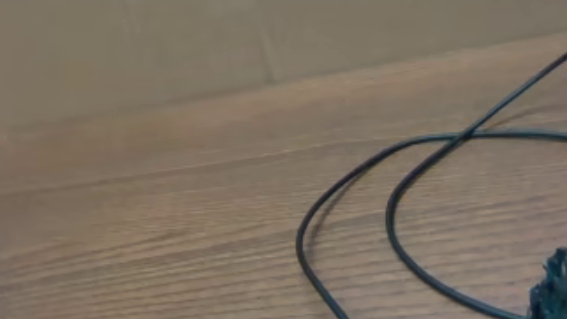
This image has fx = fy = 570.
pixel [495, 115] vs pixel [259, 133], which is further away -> pixel [259, 133]
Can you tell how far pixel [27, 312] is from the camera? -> around 425 mm
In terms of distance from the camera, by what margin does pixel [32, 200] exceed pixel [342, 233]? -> around 167 mm
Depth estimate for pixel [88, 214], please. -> around 521 mm
